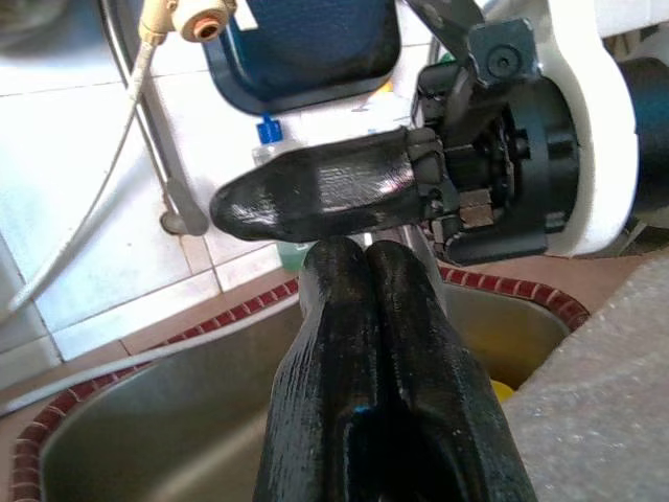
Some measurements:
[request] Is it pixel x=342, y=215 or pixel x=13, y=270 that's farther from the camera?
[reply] Pixel x=13, y=270
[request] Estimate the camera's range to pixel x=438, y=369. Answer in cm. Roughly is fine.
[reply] Around 6 centimetres
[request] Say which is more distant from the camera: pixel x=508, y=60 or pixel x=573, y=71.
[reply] Pixel x=573, y=71
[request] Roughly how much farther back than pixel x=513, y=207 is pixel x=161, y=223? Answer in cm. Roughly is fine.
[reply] Around 39 centimetres
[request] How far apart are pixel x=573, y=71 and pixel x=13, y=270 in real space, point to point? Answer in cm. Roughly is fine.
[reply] Around 50 centimetres
